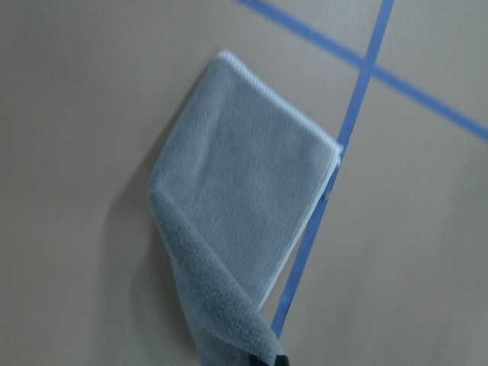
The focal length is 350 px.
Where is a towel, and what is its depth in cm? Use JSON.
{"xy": [241, 174], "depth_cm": 25.3}
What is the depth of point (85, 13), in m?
0.22
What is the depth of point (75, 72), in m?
0.22
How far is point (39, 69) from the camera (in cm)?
21.8
